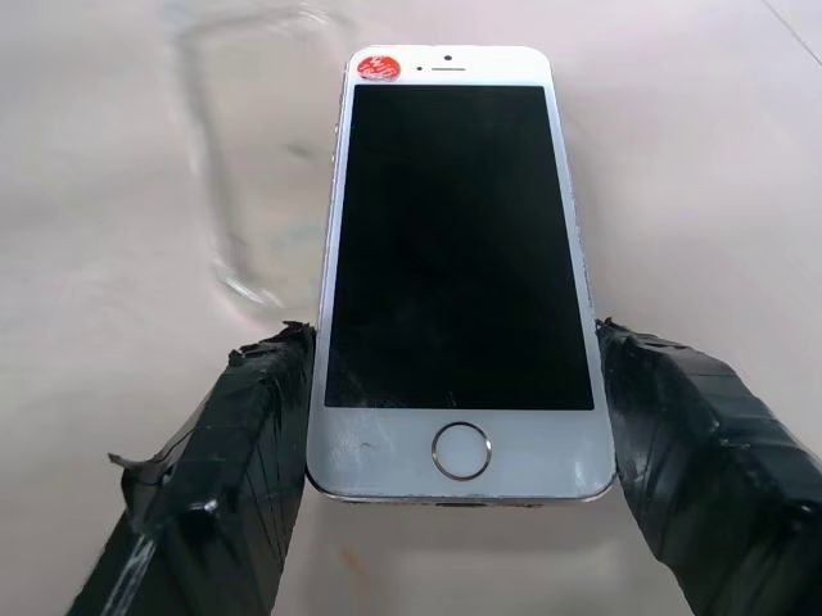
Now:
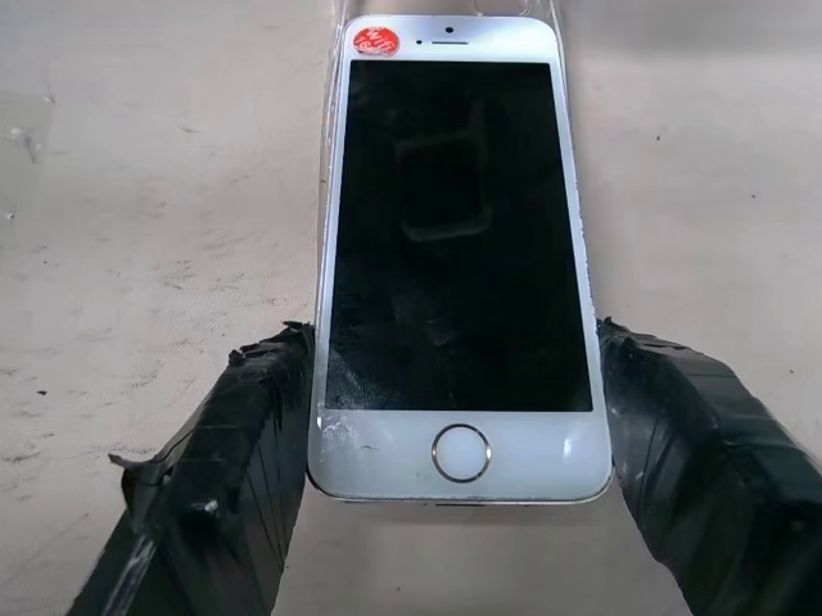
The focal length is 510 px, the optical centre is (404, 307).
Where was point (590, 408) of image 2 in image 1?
moved
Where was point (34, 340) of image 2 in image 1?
out of view
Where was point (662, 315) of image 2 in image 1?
hidden
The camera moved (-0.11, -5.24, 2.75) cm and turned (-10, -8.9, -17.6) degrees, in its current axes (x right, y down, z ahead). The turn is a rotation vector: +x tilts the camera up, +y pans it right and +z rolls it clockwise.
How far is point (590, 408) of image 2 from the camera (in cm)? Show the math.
Match in image 1: it moved, so can't triangulate
Estimated depth: about 9.2 cm
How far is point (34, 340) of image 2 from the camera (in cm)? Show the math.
Match in image 1: out of view, so can't triangulate
Estimated depth: about 11.1 cm
